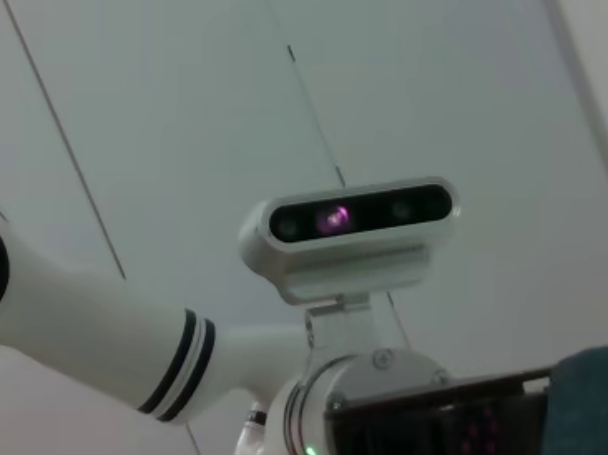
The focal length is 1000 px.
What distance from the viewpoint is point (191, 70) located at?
4.947 ft

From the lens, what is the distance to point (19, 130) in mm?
1531

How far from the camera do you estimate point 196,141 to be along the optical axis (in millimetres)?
1522

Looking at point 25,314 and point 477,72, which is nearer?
point 25,314

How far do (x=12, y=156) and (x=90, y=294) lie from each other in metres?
1.11

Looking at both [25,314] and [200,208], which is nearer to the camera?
[25,314]

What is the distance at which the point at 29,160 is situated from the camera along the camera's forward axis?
1536 millimetres

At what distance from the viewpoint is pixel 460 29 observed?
1475 millimetres

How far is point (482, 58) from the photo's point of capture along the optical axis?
1.48 m

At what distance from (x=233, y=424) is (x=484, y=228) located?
1.602ft

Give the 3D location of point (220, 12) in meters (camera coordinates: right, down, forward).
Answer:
(-0.126, -0.323, 1.494)

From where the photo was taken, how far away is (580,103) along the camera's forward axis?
1.47m

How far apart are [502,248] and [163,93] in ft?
1.84

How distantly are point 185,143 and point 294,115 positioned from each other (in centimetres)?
17.3

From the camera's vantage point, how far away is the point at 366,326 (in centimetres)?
43.6

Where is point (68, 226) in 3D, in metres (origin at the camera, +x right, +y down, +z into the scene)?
(-0.361, -0.002, 1.546)

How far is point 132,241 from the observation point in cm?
154.5

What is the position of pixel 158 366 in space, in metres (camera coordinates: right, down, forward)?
(-0.072, 0.069, 0.503)

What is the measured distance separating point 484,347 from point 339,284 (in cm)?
114.7

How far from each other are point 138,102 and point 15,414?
1.708 feet

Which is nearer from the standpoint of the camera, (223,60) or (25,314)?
(25,314)
